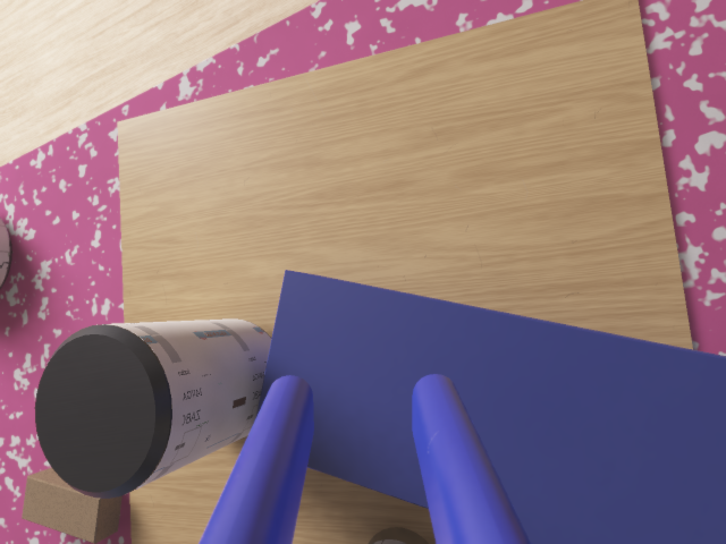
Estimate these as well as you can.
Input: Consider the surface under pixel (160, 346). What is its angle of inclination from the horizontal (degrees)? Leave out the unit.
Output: 90
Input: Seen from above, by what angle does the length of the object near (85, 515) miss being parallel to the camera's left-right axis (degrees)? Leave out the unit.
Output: 6
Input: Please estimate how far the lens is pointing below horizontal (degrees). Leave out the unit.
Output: 72
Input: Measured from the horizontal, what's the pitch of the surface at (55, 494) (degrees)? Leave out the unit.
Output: 0
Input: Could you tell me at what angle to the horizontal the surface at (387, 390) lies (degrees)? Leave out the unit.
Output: 0
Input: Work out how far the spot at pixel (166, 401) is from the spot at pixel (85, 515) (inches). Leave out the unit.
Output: 8
